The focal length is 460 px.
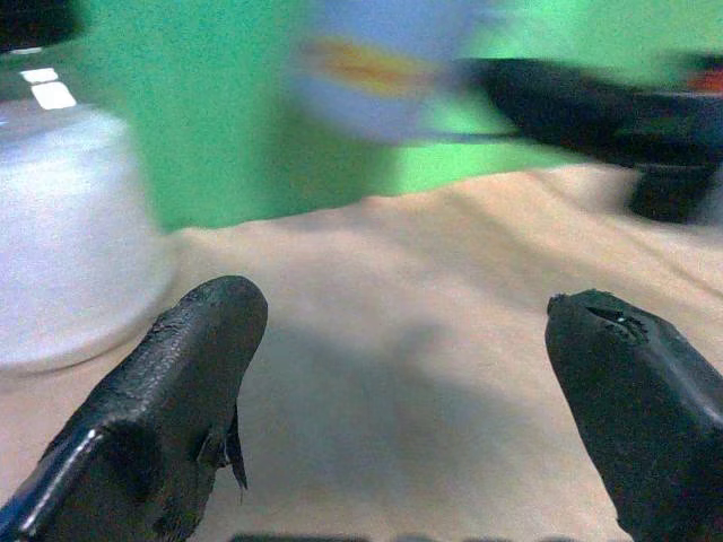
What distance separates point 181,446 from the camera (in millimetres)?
65

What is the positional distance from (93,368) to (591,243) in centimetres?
31.7

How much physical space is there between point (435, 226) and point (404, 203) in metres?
0.035

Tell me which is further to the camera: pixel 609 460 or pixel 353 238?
pixel 353 238

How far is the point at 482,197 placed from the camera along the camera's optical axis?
36.6 cm

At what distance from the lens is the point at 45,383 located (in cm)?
21.3

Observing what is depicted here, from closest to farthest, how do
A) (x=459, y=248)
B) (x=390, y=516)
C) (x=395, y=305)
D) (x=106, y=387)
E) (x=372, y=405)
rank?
(x=106, y=387)
(x=390, y=516)
(x=372, y=405)
(x=395, y=305)
(x=459, y=248)

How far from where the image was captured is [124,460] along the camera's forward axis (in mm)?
58

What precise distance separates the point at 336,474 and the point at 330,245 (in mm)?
153

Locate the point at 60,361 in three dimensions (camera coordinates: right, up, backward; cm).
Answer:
(-14.0, -4.0, -20.9)

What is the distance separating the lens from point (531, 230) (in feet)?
1.099

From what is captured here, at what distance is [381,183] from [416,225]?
0.142 feet

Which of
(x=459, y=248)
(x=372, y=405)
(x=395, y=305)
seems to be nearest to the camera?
(x=372, y=405)

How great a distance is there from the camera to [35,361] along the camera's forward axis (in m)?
0.203

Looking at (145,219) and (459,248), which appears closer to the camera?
(145,219)

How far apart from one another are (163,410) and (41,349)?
18.1 cm

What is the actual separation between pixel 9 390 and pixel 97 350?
40 millimetres

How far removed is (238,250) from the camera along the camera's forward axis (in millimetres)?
291

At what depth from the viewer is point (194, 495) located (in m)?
0.071

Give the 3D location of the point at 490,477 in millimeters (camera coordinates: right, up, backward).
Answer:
(52, -84, -189)

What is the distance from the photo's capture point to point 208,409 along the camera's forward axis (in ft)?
0.239

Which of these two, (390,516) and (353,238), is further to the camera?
(353,238)

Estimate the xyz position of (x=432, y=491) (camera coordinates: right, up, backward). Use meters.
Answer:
(0.027, -0.087, -0.184)
